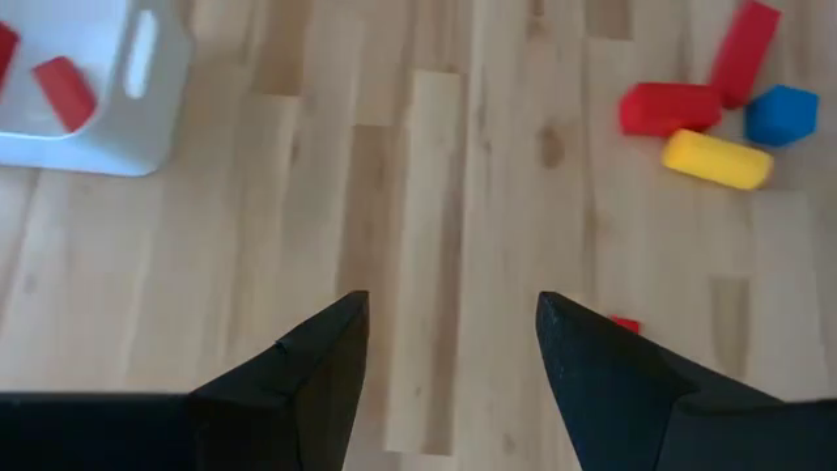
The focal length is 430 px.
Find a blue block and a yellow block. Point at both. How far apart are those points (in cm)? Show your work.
Blue block: at (782, 110), depth ≈ 30.3 cm
Yellow block: at (701, 156), depth ≈ 30.0 cm
Difference in the image plane ≈ 7.0 cm
Depth difference = 30.3 - 30.0 = 0.3 cm
Distance = √(difference in the image plane² + depth difference²) = √(7.0² + 0.3²) = 7.0 cm
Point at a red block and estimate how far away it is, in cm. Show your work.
Pixel: (663, 109)
Edges: (670, 84), (670, 135)
Size in pixels = 135 - 84 = 51 px
Physical size ≈ 3.6 cm
Distance = focal length · physical size / size in pixels = 430 · 3.6 / 51 = 30.4 cm
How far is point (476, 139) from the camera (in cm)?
32.2
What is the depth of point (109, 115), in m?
0.24
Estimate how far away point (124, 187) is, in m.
0.30
